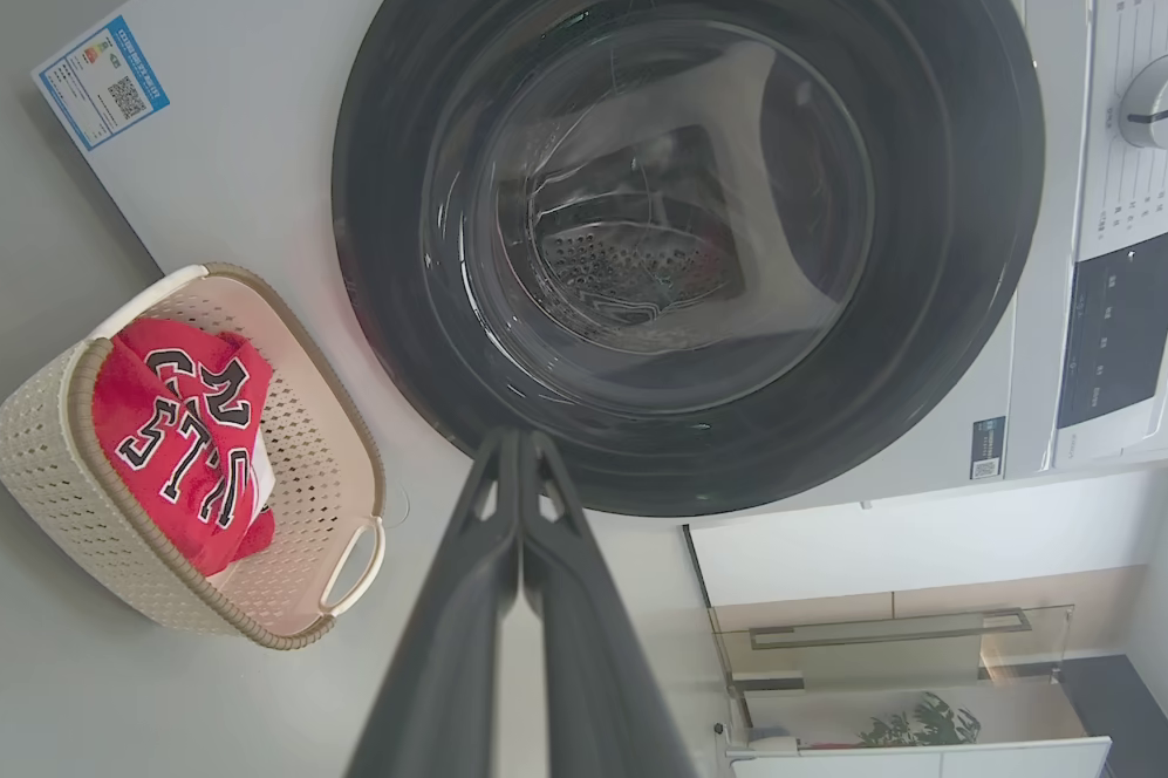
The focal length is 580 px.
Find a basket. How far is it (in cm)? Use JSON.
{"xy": [259, 600], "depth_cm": 44.3}
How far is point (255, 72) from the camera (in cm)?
39.0
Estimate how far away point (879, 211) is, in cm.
37.9
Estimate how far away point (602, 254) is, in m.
0.46
